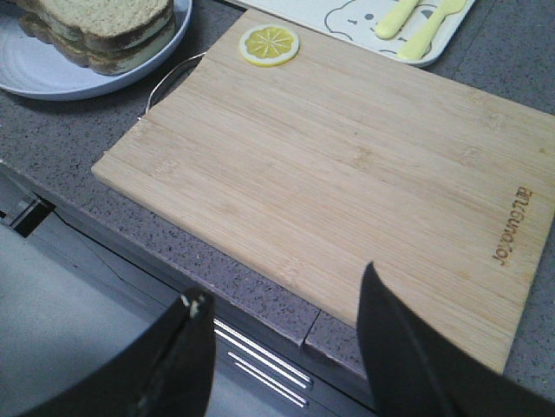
Horizontal position check: is the plate at column 35, row 71 right or left of the light wooden cutting board at column 332, row 161 in the image?
[A] left
[B] right

[A] left

In the wrist camera image, does the light wooden cutting board at column 332, row 161 need to be moved right or left to be at the sandwich?
[A] left
[B] right

[A] left

quick one: in the image, would the light wooden cutting board at column 332, row 161 go down or up to get to the plate at column 35, row 71?
[A] down
[B] up

[B] up

With respect to the picture, does the sandwich head down or up to reach the light wooden cutting board at column 332, row 161?
[A] up
[B] down

[B] down

